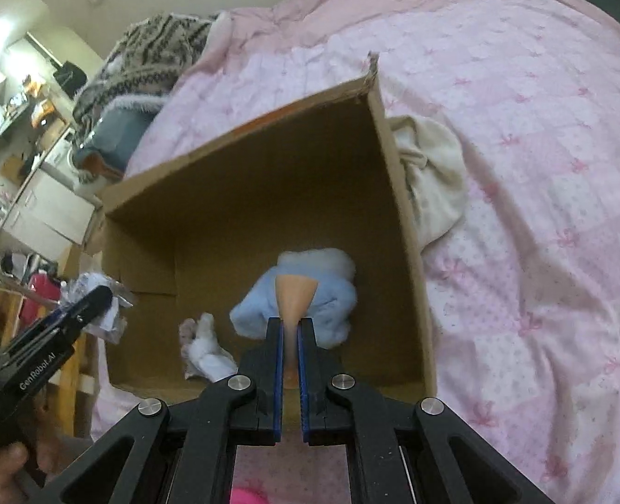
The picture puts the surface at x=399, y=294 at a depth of twenty-two centimetres.
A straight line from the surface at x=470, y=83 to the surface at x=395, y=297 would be thirty-three centimetres long.
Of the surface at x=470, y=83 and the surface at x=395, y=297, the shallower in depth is the surface at x=395, y=297.
